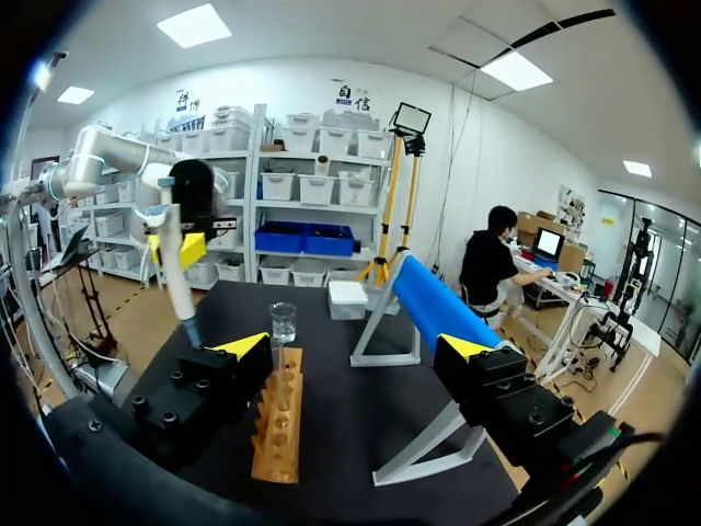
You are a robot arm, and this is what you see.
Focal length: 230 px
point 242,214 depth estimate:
2.06 m
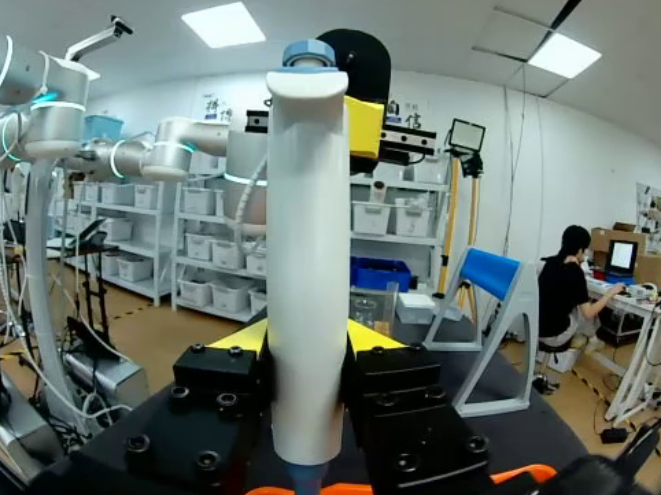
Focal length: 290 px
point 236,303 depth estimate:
2.41 m
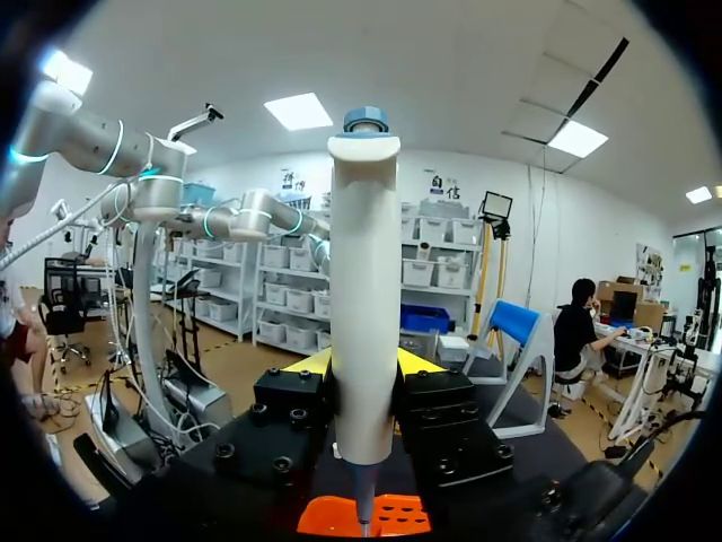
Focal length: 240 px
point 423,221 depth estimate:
2.22 m
